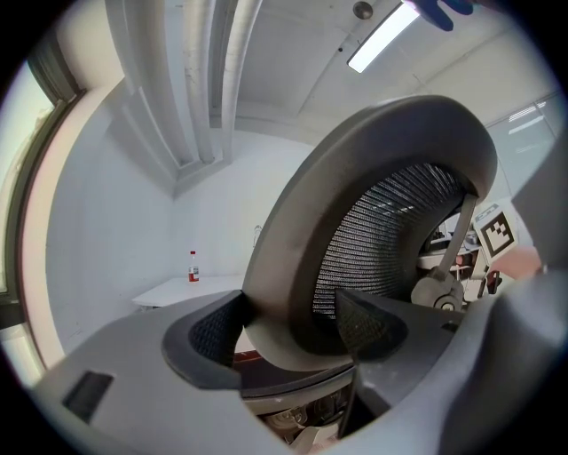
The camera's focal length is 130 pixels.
How far from the camera would you say pixel 258,215 is in centimeters? Answer in JSON.
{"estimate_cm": 131}
Can you tell if pixel 252,168 is closer to the camera than pixel 234,278? Answer in JSON.
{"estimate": false}
For my depth test, please say which of pixel 287,126 and pixel 283,162 is the farther object. Answer in JSON.
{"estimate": "pixel 287,126"}
